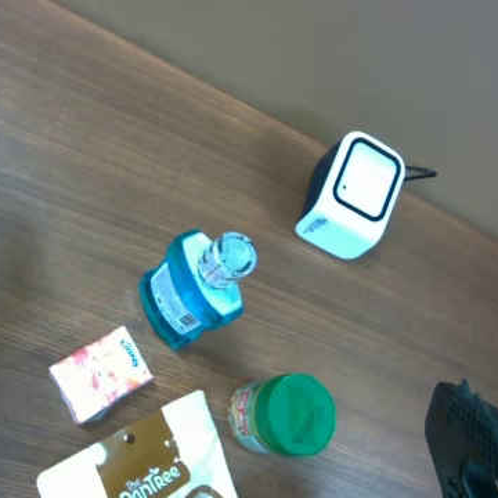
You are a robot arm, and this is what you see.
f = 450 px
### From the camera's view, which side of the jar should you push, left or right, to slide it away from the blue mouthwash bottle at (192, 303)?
left

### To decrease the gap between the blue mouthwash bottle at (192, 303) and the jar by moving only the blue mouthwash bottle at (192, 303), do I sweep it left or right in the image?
right

